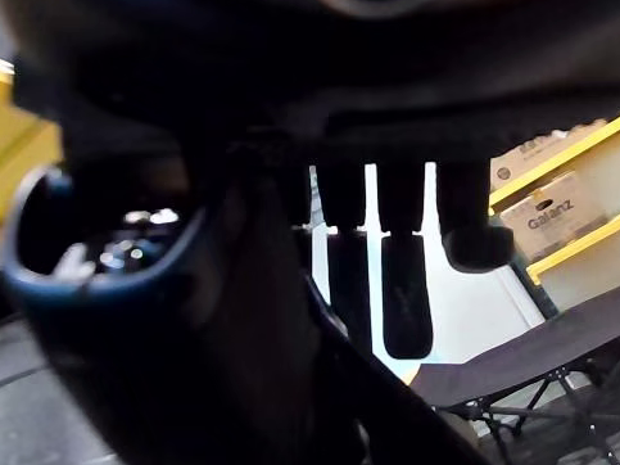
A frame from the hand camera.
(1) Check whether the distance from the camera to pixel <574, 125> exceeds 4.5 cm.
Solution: Yes.
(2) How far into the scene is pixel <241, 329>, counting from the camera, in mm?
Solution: 57 mm, roughly.
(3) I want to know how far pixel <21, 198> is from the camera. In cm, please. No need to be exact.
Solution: Roughly 6 cm from the viewpoint.
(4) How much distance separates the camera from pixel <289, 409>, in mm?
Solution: Roughly 67 mm.
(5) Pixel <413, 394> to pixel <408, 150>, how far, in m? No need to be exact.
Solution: 0.04 m or so.
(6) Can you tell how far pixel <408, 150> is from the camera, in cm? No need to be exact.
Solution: 6 cm, roughly.
